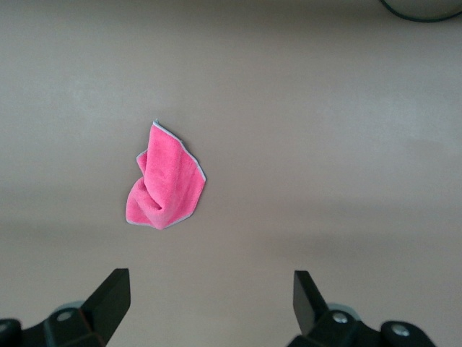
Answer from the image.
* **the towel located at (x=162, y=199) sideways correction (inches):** left 4.6
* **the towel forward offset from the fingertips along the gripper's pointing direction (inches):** 14.0
